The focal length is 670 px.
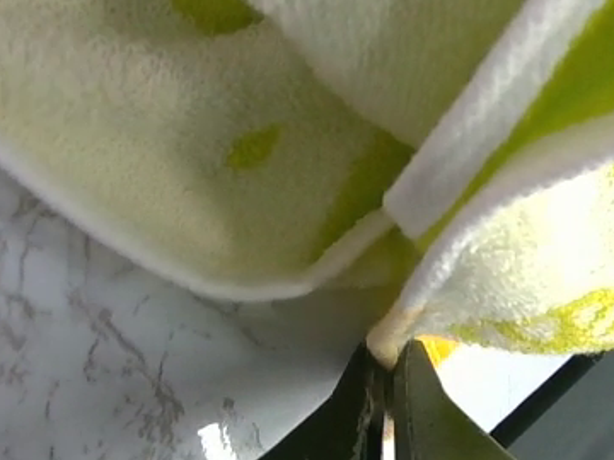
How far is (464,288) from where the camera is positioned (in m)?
0.097

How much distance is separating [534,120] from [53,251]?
6.8 centimetres

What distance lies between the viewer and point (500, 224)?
8.6 cm

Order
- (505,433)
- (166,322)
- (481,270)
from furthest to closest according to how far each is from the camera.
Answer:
(505,433), (166,322), (481,270)

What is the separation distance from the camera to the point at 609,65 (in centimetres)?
6.7

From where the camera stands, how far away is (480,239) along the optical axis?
8.7 centimetres

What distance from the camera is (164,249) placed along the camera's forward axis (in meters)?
0.106

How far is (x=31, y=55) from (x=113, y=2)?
1.3 cm

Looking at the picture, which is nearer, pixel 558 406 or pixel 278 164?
pixel 278 164

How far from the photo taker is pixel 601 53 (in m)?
0.068

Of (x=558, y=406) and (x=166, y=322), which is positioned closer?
(x=166, y=322)

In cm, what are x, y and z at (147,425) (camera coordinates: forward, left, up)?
(11.9, 2.8, -3.4)

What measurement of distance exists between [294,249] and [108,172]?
36mm

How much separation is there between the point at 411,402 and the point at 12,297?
0.197 feet

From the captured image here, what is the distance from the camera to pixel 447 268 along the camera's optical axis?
0.304 feet

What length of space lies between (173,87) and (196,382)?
5.3 cm

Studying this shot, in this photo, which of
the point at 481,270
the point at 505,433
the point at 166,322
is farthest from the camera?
the point at 505,433

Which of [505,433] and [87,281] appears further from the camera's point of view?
[505,433]

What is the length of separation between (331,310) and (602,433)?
0.582ft

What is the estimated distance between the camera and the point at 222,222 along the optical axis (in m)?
0.113

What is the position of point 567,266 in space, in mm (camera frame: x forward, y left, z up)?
(96, -39, -5)

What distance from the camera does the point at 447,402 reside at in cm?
10.4

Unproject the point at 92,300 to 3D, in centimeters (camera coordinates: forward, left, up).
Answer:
(10.5, 3.2, -1.1)
